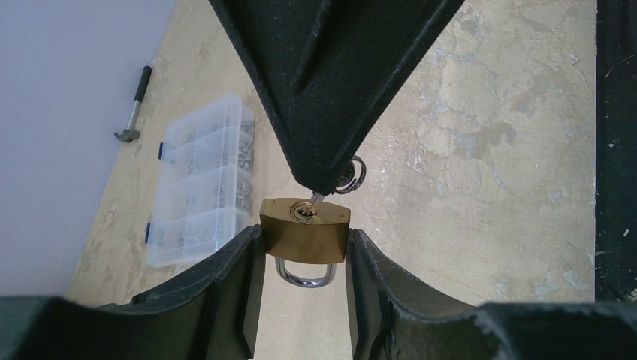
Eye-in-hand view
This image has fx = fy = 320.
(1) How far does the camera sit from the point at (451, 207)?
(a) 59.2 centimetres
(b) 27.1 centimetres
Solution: (b) 27.1 centimetres
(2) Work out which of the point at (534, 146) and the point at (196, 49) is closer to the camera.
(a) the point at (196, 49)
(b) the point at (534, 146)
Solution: (b) the point at (534, 146)
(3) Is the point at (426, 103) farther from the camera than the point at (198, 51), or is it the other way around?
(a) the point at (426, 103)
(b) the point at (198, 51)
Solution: (b) the point at (198, 51)
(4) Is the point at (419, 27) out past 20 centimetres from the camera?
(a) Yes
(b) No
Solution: (b) No
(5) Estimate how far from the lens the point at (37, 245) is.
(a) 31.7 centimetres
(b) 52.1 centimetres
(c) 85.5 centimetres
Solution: (b) 52.1 centimetres
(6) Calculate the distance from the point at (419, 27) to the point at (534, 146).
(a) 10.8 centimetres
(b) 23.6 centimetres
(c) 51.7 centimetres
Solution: (b) 23.6 centimetres
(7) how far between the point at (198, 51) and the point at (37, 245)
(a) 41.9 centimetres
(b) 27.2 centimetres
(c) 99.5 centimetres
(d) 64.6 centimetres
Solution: (a) 41.9 centimetres
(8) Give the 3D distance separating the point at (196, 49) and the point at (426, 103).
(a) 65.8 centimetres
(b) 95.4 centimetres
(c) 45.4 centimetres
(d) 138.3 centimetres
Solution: (c) 45.4 centimetres
